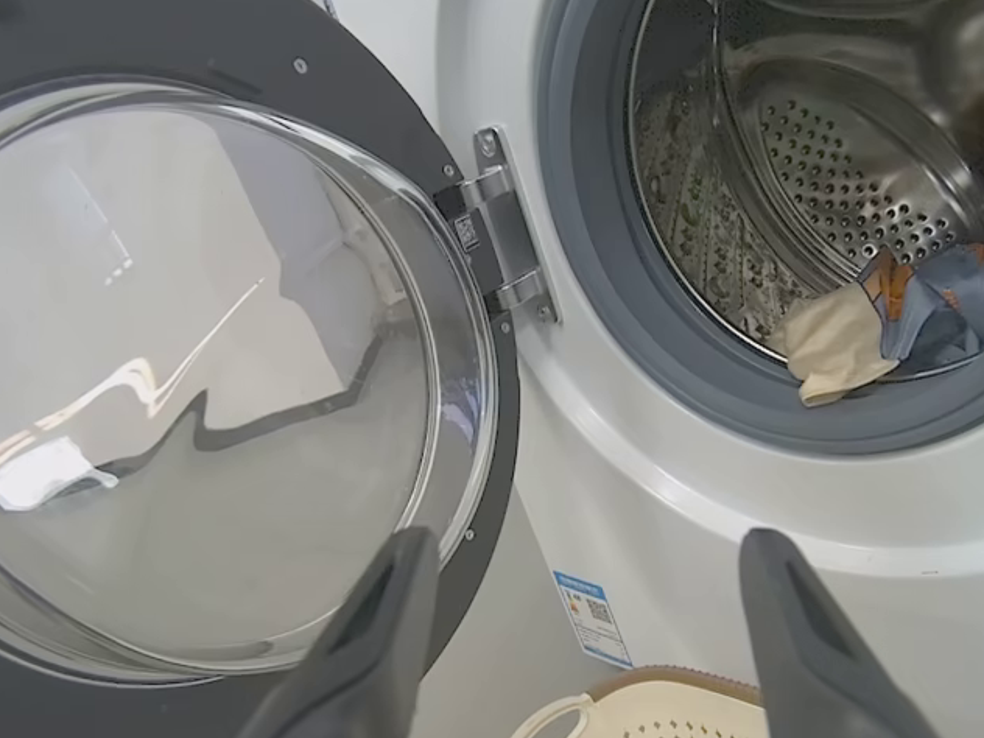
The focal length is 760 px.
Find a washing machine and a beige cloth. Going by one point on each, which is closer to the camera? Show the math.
Washing machine: at (56, 223), depth ≈ 32.4 cm
Beige cloth: at (832, 332), depth ≈ 50.2 cm
Comparison: 32.4 < 50.2
Answer: washing machine
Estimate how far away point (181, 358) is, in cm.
36.8
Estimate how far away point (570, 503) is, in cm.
61.6
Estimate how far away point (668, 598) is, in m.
0.59
